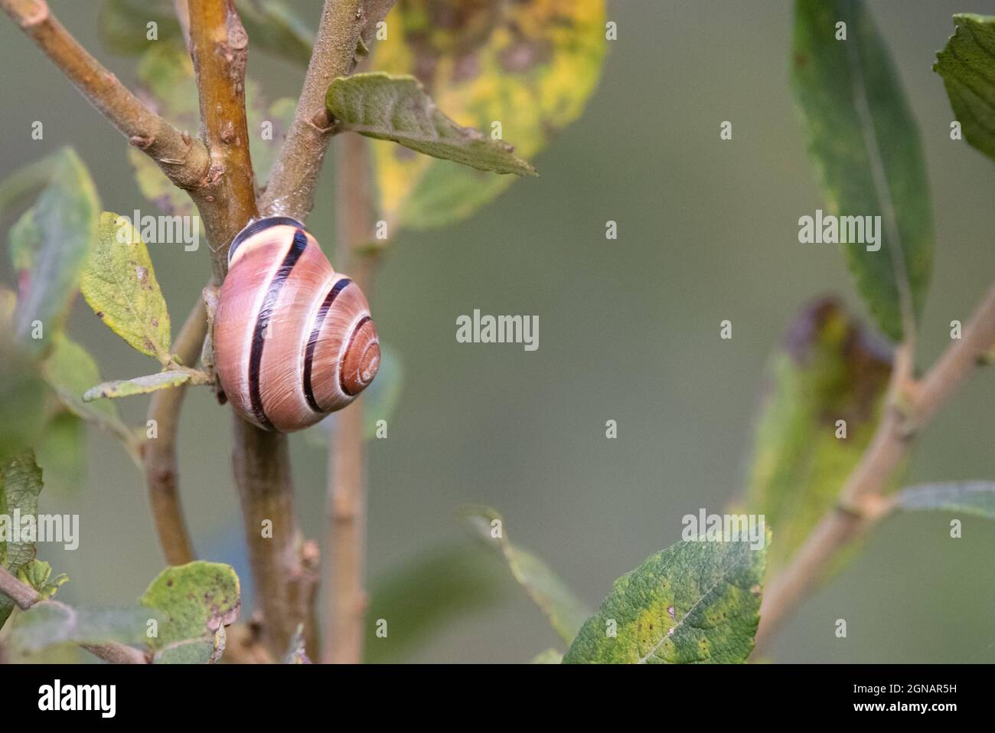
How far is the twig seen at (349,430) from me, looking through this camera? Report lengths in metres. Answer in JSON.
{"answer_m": 0.178}
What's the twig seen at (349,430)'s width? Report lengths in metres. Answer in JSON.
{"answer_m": 0.003}
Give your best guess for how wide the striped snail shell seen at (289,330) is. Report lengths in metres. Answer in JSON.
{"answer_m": 0.019}
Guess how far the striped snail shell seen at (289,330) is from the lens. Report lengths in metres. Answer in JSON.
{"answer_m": 0.132}
